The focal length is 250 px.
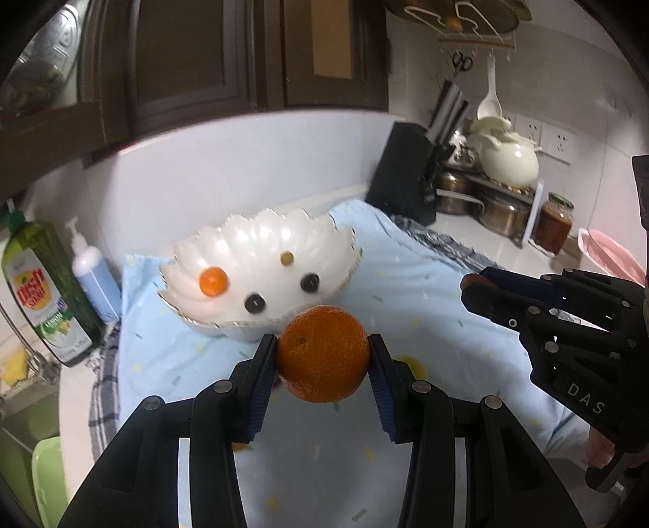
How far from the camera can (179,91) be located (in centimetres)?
35.6

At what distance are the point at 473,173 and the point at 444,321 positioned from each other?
43.8 cm

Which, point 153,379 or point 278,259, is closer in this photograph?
point 153,379

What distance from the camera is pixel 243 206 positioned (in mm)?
449

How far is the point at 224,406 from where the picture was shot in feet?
0.219

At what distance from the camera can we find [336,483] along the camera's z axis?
0.158 m

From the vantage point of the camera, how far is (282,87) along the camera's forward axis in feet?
1.377

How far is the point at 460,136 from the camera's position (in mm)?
488

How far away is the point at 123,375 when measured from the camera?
8.84 inches

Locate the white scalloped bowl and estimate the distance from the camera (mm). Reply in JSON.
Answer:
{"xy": [333, 238], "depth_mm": 390}

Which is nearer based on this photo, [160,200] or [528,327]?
[528,327]

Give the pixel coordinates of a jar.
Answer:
(554, 223)

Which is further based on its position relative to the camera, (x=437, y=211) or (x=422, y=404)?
(x=437, y=211)

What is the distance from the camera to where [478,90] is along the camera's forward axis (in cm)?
42.2

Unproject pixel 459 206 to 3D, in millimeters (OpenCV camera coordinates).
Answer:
(375, -187, 582)

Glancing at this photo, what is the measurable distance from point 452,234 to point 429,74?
0.511 m

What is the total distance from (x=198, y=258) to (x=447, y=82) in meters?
0.534

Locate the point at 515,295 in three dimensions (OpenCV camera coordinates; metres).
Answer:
(0.103, 0.010, 0.103)

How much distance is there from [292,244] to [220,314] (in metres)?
0.179
